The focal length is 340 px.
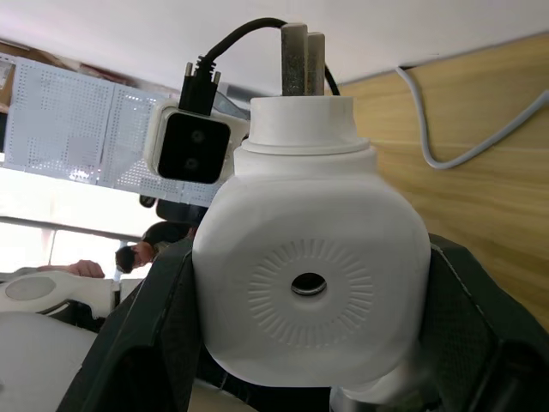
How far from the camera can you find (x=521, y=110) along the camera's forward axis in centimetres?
30.8

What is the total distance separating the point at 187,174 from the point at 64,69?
136.0 centimetres

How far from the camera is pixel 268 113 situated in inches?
3.08

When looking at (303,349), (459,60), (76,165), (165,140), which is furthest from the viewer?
(76,165)

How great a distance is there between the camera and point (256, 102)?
0.081m

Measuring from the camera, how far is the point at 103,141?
1346 mm

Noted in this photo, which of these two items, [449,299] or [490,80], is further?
[490,80]

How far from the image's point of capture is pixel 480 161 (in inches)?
13.30

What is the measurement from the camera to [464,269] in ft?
0.233

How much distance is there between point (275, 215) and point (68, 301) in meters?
0.320

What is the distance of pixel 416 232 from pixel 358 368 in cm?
3.8

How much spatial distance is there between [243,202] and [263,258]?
1.4cm

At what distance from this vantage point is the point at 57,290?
12.48 inches

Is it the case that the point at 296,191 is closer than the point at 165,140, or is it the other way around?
the point at 296,191

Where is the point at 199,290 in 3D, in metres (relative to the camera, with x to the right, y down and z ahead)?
(-0.018, 0.020, 0.081)

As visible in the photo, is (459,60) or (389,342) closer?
(389,342)

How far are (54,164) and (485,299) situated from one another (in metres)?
1.579

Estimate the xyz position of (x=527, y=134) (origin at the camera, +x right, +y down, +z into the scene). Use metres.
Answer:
(0.227, -0.064, 0.296)

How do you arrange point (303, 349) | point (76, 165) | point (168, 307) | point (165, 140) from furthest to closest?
point (76, 165) → point (165, 140) → point (303, 349) → point (168, 307)

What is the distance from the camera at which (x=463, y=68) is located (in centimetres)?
38.4

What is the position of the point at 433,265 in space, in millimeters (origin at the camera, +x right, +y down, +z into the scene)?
(38, 14, 80)

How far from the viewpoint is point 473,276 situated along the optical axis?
0.069m

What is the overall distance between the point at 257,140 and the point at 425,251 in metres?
0.048
